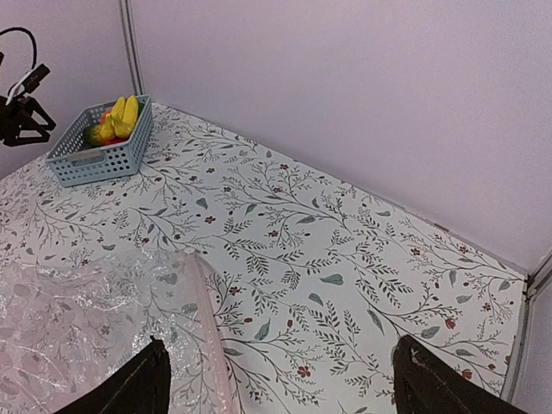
<question>What's the z-distance of point <454, 63> from the camera?</question>
<answer>327 millimetres</answer>
<question>What depth would a depth sensor at the camera report for point <376, 53>?</question>
<answer>396 millimetres</answer>
<question>In terms of depth, which comes first from the camera: point <434, 272> or point <137, 214>?</question>
<answer>point <434, 272></answer>
<question>Quick one: depth of point <72, 156>?</question>
<answer>481 millimetres</answer>
